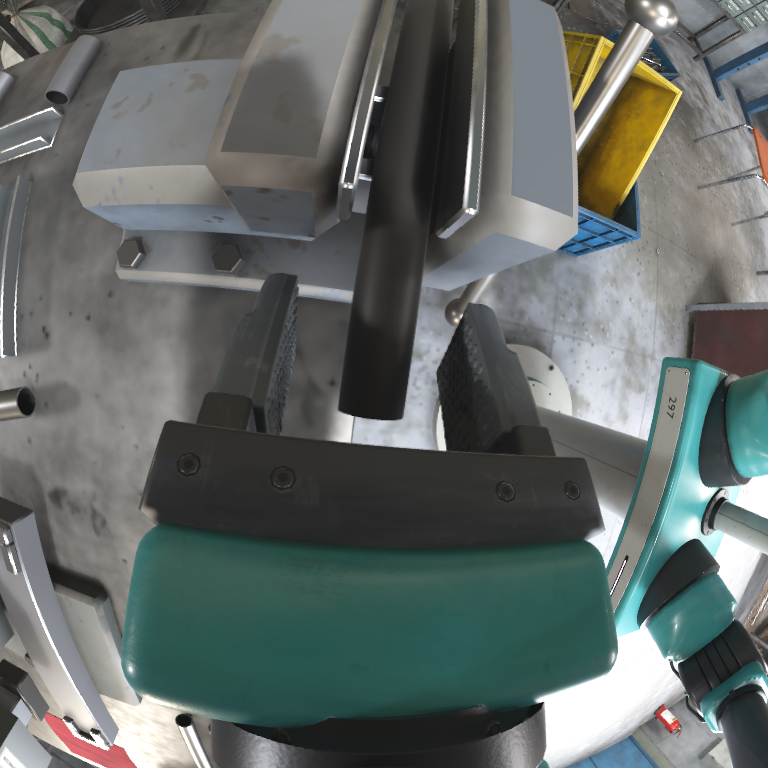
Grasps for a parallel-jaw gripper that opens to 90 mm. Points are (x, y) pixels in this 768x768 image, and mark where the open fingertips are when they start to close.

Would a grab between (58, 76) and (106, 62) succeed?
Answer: Yes

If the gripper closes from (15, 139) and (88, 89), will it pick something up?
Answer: No

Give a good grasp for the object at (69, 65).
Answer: [[34, 105], [112, 58]]

